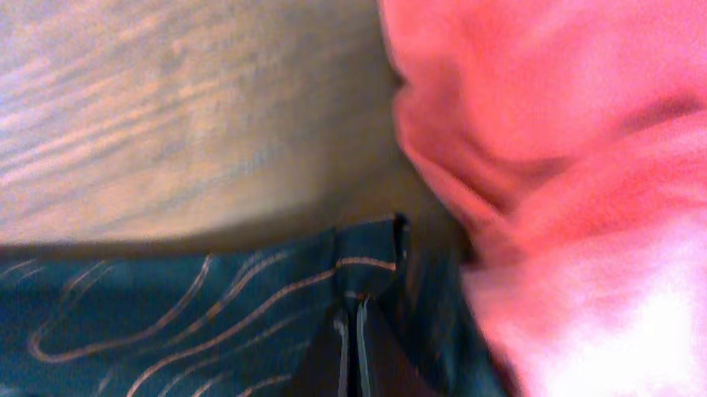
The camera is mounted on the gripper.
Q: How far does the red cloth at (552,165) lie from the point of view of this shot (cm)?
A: Around 11.5 centimeters.
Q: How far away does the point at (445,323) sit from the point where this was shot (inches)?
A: That's 4.7 inches.
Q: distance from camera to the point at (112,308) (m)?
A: It's 0.140 meters away.
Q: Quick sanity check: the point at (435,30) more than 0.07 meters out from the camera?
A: Yes.
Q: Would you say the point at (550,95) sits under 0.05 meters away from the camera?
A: No.
